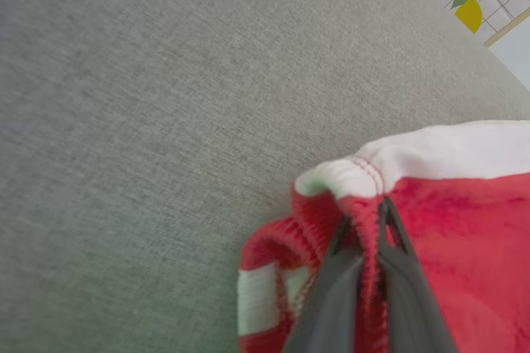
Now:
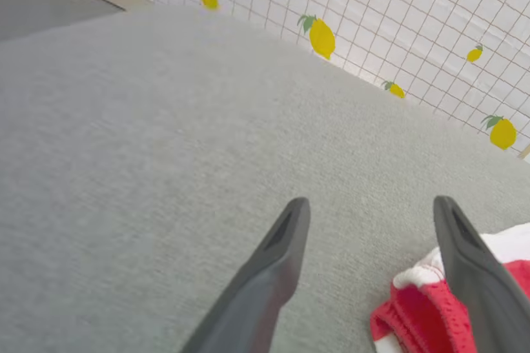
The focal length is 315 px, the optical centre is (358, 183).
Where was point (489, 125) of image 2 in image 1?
[455, 4]
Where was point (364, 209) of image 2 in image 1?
[236, 56]
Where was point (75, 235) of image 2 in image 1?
out of view
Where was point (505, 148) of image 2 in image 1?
[465, 37]
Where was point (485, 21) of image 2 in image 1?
out of view
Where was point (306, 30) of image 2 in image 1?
out of view
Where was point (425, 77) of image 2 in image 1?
out of view
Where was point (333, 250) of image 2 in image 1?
[155, 118]
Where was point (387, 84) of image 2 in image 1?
out of view
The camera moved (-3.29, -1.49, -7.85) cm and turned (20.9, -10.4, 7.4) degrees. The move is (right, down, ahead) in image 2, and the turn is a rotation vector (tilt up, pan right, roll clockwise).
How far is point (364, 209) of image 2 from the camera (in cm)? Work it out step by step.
Match in image 1: (236, 56)
Lens distortion: small
With the camera's turn undone = (236, 56) rotated by (-20.9, 10.4, -7.4) degrees = (298, 191)
Shift in x = 298 - 364 = -66 px
Pixels from centre = 298 - 358 = -60 px
Depth = (focal length × move right - pixels from centre × move ahead) / shift = (315 × (-3.29) - (-60) × (-7.85)) / (-66) = (-1036.35 - 471) / (-66) = -1507.35 / (-66) = 22.8 cm
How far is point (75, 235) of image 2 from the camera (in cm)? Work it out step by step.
Match in image 1: out of view, so can't triangulate
Estimated depth ≈ 14.8 cm
